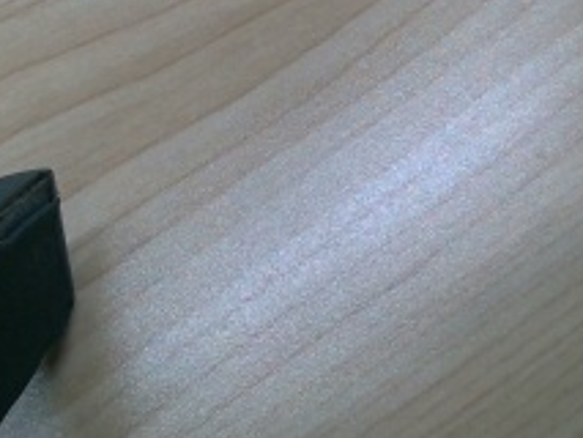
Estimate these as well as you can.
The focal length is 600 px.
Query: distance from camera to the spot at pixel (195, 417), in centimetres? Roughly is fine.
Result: Around 9 centimetres.
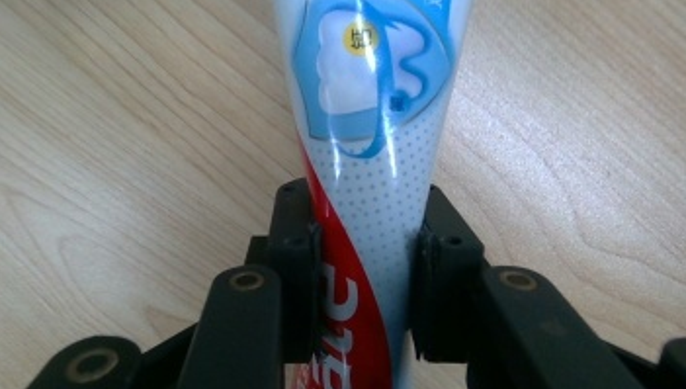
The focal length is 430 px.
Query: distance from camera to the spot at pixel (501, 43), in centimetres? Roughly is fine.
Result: Around 14 centimetres.
